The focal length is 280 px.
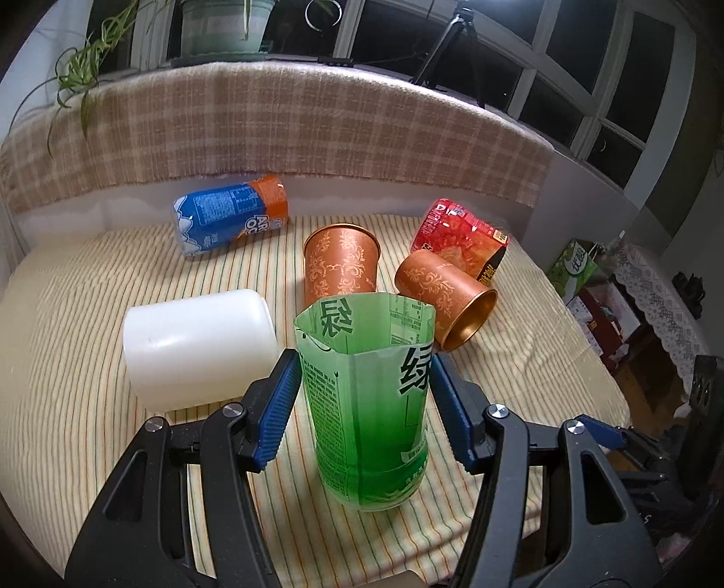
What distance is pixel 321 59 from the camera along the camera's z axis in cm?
39.2

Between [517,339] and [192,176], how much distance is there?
425 millimetres

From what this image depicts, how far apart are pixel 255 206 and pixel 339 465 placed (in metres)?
0.254

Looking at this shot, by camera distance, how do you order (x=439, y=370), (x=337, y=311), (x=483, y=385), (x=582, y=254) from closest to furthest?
(x=439, y=370)
(x=337, y=311)
(x=483, y=385)
(x=582, y=254)

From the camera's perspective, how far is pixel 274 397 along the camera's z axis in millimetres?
85

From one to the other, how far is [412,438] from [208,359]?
116 millimetres

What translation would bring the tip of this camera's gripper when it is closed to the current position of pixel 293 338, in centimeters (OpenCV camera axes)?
(-5.8, 0.9, 9.9)

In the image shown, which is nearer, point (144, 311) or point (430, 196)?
point (144, 311)

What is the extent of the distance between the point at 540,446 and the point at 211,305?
0.574 feet

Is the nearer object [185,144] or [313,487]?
[313,487]

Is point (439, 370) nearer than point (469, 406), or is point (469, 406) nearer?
point (469, 406)

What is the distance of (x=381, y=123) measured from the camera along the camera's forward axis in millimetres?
292

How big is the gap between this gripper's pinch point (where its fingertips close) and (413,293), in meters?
0.138

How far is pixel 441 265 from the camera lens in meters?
0.250

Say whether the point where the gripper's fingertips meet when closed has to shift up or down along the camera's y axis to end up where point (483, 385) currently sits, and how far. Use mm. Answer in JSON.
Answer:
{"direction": "down", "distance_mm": 58}

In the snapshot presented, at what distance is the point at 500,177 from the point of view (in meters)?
0.395

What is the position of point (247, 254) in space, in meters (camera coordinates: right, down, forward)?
(-0.125, -0.035, 0.285)

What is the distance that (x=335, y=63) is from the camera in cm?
39.3

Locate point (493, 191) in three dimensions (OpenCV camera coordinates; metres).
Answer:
(0.221, -0.161, 0.412)

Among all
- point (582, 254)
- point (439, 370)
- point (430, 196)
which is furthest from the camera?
point (582, 254)

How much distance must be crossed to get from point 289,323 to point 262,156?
195mm

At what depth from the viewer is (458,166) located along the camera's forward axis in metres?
0.363

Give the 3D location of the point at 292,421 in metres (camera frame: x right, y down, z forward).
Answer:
(-0.051, 0.097, 0.181)

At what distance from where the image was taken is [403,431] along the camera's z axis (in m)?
0.095

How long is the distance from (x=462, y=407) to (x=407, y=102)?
0.328 m

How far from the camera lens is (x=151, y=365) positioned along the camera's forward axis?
0.387ft

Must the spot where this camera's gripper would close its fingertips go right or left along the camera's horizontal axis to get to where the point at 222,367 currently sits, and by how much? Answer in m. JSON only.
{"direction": "left", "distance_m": 0.081}
